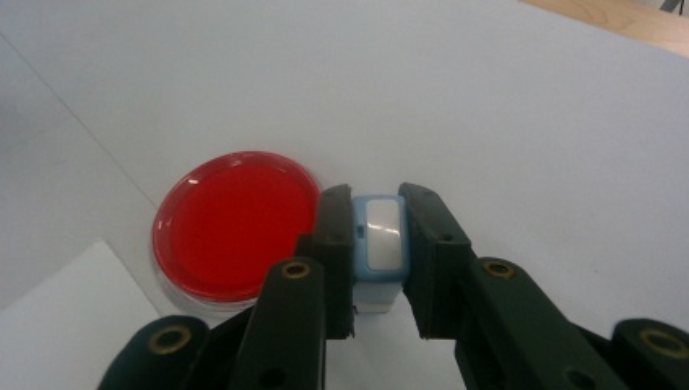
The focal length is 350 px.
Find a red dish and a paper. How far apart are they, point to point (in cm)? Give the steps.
Red dish: at (238, 210), depth ≈ 16.0 cm
Paper: at (70, 325), depth ≈ 14.6 cm
Difference across the image ≈ 8.2 cm
Depth difference = 16.0 − 14.6 = 1.4 cm
Distance = √(difference across the image² + depth difference²) = √(8.2² + 1.4²) = 8.3 cm
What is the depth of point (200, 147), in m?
0.202
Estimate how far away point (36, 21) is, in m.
0.287
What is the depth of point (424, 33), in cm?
25.7
